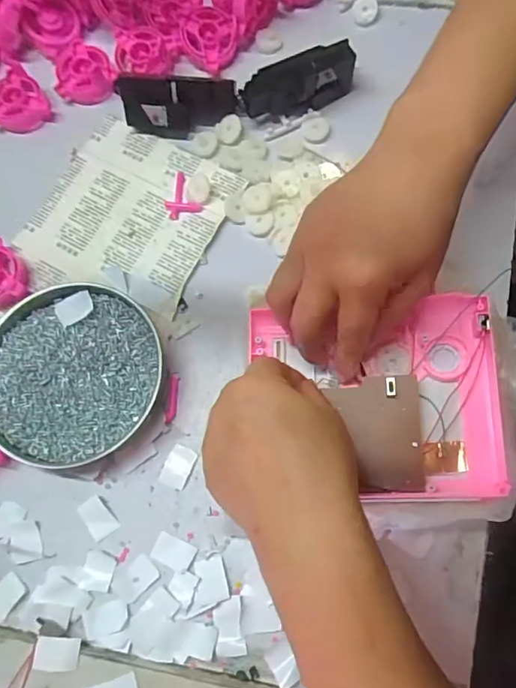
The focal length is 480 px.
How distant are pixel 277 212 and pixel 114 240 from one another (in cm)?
13.6

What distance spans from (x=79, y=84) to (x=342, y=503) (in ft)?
1.42

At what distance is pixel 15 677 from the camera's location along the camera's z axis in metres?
0.31

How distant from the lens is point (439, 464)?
0.944ft

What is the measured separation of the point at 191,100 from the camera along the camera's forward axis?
428 millimetres

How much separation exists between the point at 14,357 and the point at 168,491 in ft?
0.49

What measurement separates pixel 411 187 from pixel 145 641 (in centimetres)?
32.5

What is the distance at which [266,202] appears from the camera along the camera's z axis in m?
0.40

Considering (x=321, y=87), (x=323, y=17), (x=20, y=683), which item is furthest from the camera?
(x=323, y=17)

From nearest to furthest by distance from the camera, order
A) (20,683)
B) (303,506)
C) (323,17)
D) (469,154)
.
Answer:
(303,506) < (469,154) < (20,683) < (323,17)

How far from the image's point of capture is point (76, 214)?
42.9 centimetres

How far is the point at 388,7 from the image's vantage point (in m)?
0.46

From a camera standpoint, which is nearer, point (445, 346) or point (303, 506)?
point (303, 506)

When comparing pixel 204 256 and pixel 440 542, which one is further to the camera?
pixel 204 256

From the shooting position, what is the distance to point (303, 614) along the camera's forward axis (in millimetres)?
190

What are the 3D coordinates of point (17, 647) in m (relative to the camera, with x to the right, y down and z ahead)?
(-0.160, 0.204, 0.314)

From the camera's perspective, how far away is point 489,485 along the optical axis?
272 millimetres

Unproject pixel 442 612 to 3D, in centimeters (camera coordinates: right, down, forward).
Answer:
(12.5, 18.3, 29.5)

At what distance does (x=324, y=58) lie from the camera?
1.331ft

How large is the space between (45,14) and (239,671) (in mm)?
558

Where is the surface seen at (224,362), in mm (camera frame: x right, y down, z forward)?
(-24, 16, 372)

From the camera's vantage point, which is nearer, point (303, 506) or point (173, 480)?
point (303, 506)

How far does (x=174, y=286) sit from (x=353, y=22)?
292mm
